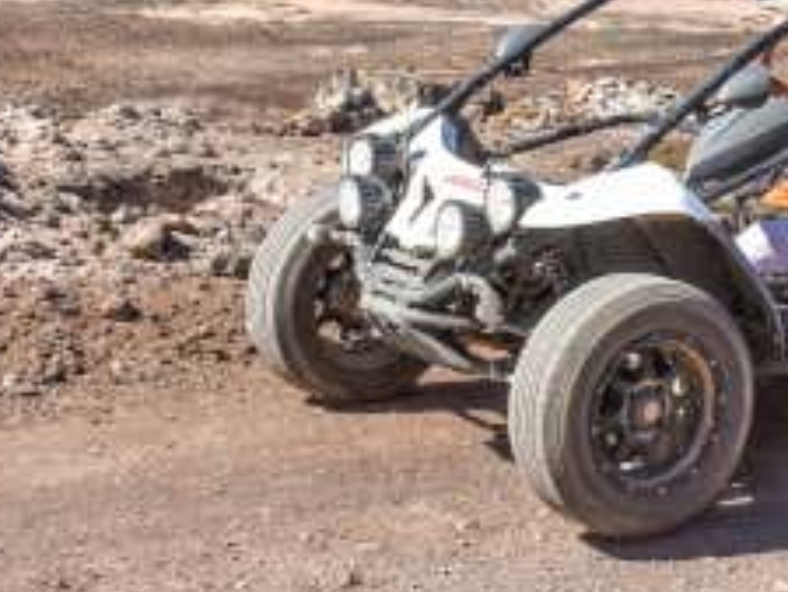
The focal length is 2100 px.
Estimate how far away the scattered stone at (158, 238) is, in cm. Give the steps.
Opposite edges: (121, 246), (188, 246)
Real size: about 30.7 cm
Apparent size = 188 - 121 = 67 px
Depth = focal length * real size / apparent size = 2100 * 30.7 / 67 = 962.2 cm
